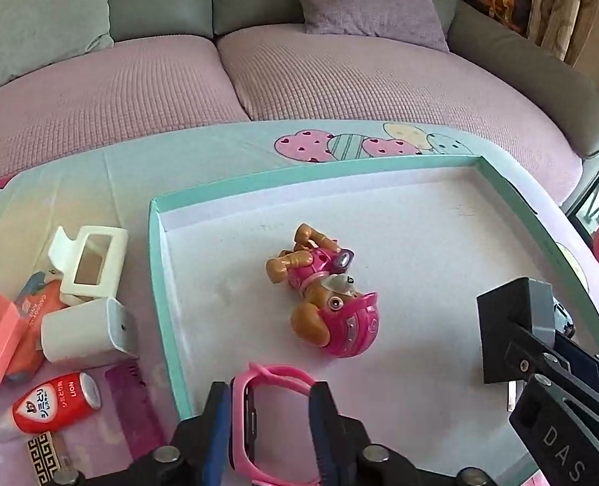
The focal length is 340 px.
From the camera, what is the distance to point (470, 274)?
0.22 meters

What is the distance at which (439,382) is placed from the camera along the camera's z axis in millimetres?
168

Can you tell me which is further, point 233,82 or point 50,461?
point 233,82

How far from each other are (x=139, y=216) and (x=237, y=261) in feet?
0.28

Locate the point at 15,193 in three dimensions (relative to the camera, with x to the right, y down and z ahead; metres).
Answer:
(-0.270, -0.065, 0.237)

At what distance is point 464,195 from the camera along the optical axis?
0.28 meters

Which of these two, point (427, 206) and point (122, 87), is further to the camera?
point (122, 87)

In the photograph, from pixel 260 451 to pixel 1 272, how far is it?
231mm

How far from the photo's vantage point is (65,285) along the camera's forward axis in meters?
0.15

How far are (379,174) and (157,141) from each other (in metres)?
0.21

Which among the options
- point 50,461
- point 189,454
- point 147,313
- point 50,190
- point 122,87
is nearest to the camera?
point 189,454

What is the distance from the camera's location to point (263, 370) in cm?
14.4

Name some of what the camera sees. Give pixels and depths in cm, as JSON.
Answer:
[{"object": "pink watch", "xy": [263, 422], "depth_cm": 14.5}, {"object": "red-white bottle", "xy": [57, 403], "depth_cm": 12.2}, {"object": "pink toy pup", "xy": [328, 297], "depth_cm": 15.7}, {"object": "purple comb", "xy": [133, 411], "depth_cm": 13.8}, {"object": "white clip", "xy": [89, 264], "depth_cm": 16.9}, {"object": "shallow teal-rimmed white tray", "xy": [160, 281], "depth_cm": 16.4}]

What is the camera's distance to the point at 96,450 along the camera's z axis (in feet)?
0.41

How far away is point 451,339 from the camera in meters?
0.19

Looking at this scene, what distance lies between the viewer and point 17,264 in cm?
18.7

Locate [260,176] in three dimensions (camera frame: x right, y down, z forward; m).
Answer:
(-0.025, -0.045, 0.221)

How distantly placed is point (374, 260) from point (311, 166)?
0.08 metres
